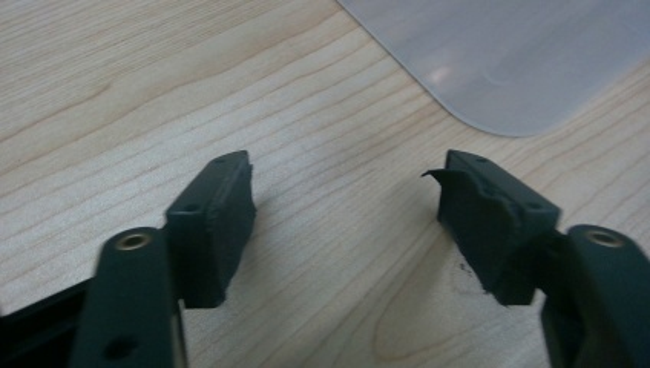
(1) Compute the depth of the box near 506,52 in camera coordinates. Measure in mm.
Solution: ~136 mm.
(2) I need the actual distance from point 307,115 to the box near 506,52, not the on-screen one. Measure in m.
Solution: ~0.087 m.
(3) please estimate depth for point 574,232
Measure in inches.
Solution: ~2.6 in.
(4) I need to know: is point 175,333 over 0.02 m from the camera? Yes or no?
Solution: Yes.
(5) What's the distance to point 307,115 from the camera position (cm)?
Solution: ~12.2 cm.
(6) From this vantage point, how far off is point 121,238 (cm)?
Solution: ~6.7 cm.
